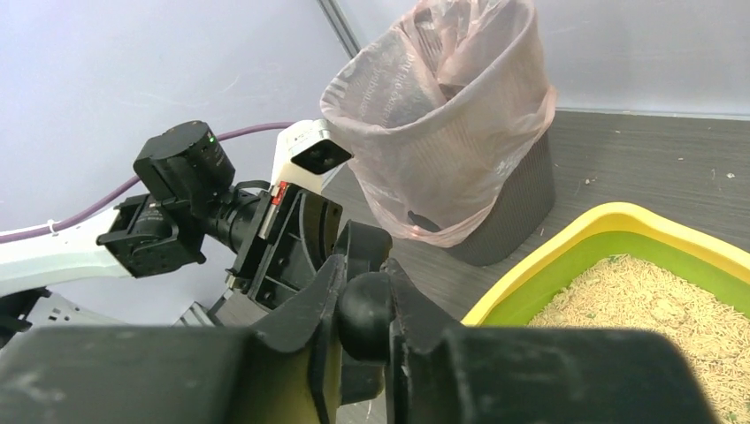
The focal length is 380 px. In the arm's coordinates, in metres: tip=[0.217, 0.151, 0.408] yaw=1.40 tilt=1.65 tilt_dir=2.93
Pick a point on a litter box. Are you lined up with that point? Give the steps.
Litter box: pixel (618, 229)
Spot straight below the gripper: below the image
Error right in the image ≈ 0.153 m
Error up in the image ≈ 0.171 m
Image right, in the arm's axes = (cos(yaw), sin(yaw)) = (cos(1.40), sin(1.40)) = (0.170, 0.985)
Image up, in the arm's axes = (-sin(yaw), cos(yaw)) = (-0.985, 0.170)
Move = error right × image right + error up × image up = 0.153 × (0.170, 0.985) + 0.171 × (-0.985, 0.170) = (-0.142, 0.180) m
Target = tip + move = (0.217, 0.151) + (-0.142, 0.180) = (0.075, 0.331) m
Distance to move = √((-0.142)² + 0.180²) = 0.229 m
Lined up (within 0.02 m)? 0.229 ≥ 0.02, so no
